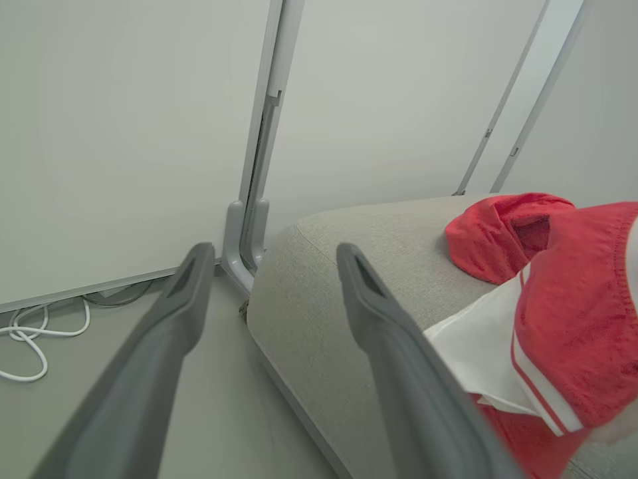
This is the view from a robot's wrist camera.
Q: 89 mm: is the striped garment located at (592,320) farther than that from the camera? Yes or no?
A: yes
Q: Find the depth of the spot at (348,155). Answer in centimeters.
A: ~94.1 cm
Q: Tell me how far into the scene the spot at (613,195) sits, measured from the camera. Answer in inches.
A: ~44.1 in
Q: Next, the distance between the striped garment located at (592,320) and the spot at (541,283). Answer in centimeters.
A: ~3.3 cm
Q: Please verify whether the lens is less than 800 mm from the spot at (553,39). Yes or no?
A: no
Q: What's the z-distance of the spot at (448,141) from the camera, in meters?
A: ~1.250 m
